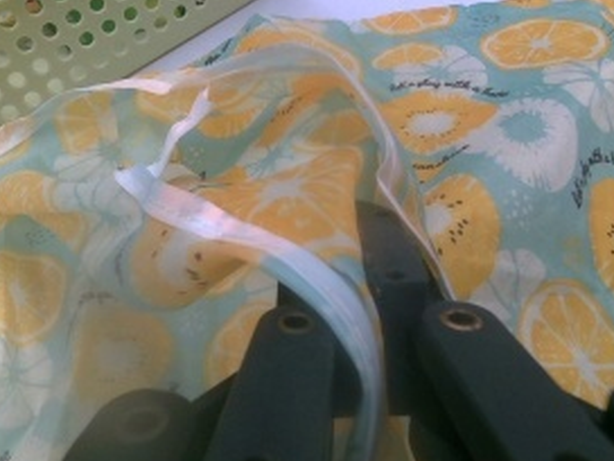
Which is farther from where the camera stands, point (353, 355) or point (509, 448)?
point (353, 355)

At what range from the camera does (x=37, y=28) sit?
25.6 cm

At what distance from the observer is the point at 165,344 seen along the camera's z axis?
0.672 feet

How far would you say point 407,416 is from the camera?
0.075 m

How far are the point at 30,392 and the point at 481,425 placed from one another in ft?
0.697

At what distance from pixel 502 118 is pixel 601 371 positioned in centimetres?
9.5

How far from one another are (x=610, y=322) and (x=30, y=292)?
0.239 metres

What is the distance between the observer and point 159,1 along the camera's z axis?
0.291m

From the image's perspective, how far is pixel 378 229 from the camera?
107 mm

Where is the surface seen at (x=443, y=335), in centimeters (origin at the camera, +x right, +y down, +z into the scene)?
(1.9, 1.5, 6.9)

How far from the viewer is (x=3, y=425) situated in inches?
7.84

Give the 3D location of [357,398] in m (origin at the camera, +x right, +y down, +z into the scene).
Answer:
(0.008, 0.025, 0.075)

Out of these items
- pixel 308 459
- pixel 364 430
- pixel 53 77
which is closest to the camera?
pixel 308 459

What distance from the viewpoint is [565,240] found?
7.02 inches

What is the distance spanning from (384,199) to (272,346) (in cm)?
7.0

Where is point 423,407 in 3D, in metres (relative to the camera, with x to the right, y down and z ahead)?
(0.017, 0.026, 0.073)

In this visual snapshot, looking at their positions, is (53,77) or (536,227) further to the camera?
(53,77)

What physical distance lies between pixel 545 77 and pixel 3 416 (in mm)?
263

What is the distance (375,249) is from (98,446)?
0.058 m

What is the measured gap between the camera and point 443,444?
6.7cm

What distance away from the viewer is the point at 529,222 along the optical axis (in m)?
0.171

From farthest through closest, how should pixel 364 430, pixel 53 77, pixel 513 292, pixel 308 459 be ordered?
pixel 53 77, pixel 513 292, pixel 364 430, pixel 308 459
